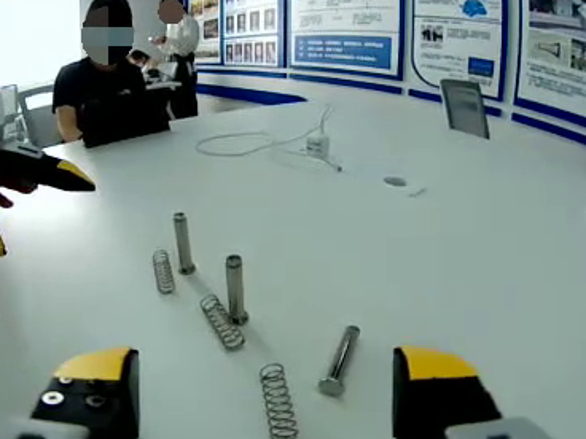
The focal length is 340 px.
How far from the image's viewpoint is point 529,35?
1387 mm

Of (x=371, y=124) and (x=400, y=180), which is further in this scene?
(x=371, y=124)

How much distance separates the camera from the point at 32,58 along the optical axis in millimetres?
2938

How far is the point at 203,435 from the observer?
0.526ft

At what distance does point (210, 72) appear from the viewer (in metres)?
3.943

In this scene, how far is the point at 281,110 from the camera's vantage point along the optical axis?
105.3 centimetres

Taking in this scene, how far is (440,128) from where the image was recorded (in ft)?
3.114

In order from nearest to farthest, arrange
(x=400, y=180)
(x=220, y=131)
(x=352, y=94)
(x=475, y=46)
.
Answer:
(x=400, y=180)
(x=220, y=131)
(x=475, y=46)
(x=352, y=94)

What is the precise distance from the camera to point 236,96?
3718 mm

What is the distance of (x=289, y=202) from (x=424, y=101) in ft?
6.805

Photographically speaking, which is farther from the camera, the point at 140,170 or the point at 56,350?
the point at 140,170

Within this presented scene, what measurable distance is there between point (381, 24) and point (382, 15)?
0.076m

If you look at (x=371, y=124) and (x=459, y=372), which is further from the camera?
(x=371, y=124)

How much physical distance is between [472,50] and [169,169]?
2.039m

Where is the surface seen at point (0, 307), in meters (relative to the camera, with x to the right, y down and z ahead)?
(-0.265, 0.089, 0.214)

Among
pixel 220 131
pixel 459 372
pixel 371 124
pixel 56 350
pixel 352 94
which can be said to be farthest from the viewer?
pixel 352 94

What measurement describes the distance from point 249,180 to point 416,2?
214.5cm

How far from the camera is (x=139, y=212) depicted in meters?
0.400

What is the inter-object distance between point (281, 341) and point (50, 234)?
1.024 ft

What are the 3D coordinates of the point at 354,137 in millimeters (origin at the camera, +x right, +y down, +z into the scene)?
(149, -194, 779)

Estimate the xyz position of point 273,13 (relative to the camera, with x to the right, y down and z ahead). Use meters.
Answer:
(-0.164, -1.998, 2.817)

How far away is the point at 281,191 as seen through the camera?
472 mm

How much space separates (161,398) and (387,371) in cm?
15.0
